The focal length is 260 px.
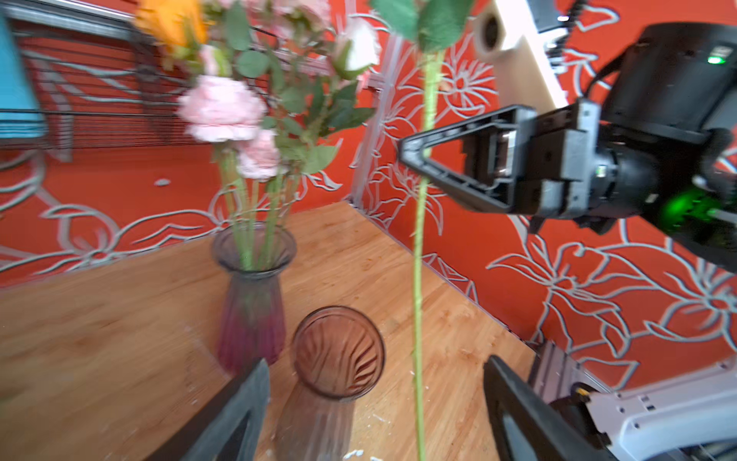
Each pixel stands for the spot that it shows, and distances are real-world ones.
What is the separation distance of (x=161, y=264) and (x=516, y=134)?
65.6 cm

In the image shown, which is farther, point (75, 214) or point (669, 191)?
point (75, 214)

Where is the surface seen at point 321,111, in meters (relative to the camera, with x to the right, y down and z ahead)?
(-0.064, -0.131, 0.322)

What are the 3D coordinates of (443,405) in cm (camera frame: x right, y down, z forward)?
(12.9, 30.9, 46.8)

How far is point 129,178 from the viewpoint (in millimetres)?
483

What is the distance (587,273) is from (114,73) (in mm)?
974

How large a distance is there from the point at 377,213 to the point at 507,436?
0.916m

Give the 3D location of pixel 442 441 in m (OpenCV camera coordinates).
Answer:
(0.114, 0.334, 0.421)

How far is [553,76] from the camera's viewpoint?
0.186 m

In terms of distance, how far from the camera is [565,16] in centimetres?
18.7

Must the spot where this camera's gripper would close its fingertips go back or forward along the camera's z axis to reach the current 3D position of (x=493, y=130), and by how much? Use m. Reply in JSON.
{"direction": "forward", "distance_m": 0.082}

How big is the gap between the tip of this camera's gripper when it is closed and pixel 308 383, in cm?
17.4

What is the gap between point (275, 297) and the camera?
0.374m

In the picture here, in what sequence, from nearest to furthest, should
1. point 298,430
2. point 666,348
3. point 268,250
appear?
point 298,430 → point 268,250 → point 666,348

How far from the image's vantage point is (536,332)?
69.5cm

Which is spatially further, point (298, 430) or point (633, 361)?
point (633, 361)

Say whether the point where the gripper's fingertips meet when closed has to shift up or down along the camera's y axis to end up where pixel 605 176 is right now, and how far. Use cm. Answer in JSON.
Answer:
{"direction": "up", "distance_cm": 7.9}

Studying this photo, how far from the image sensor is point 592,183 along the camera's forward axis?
171 mm

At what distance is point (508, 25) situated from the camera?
0.613 ft

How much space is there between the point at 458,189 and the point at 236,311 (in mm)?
334

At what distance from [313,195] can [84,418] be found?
634 mm

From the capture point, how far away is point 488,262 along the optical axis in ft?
2.425

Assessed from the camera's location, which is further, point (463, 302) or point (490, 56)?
point (463, 302)

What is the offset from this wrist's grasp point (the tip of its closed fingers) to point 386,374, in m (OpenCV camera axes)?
(0.026, 0.216, 0.389)

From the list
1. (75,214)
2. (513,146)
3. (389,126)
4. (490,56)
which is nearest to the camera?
(513,146)

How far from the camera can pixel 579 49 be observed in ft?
1.747

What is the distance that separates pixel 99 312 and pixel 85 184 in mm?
206
